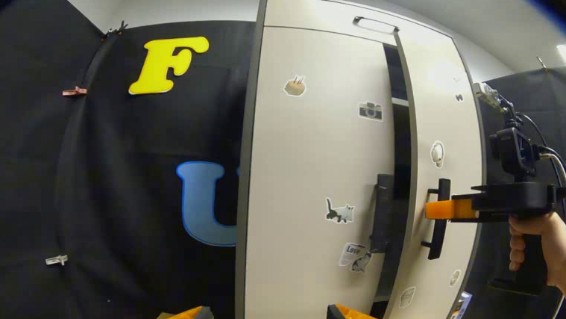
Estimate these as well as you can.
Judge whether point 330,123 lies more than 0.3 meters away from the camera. Yes
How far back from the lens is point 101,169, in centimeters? 64.7 centimeters
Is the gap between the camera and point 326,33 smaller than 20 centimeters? No
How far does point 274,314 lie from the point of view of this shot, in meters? 0.346 meters
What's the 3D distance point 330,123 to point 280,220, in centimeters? 19.8 centimeters
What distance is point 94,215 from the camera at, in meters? 0.616 meters
